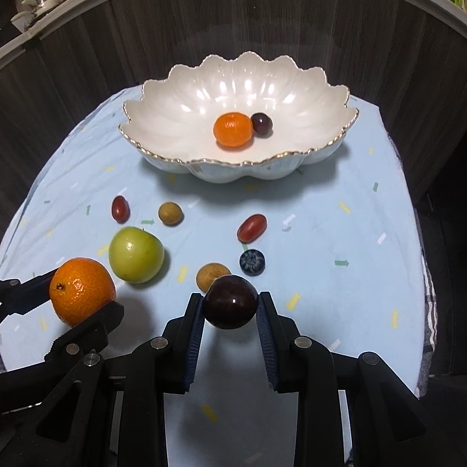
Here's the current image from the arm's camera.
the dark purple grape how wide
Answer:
2.7 centimetres
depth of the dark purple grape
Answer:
10.7 centimetres
